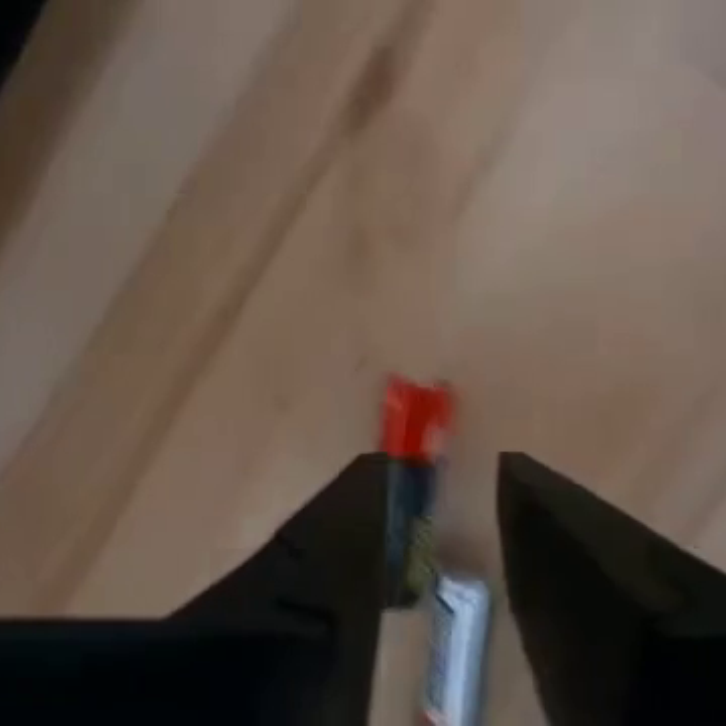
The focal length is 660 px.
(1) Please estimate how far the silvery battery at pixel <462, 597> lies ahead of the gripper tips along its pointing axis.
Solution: about 0.019 m
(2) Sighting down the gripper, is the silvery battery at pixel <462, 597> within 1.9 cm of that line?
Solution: no
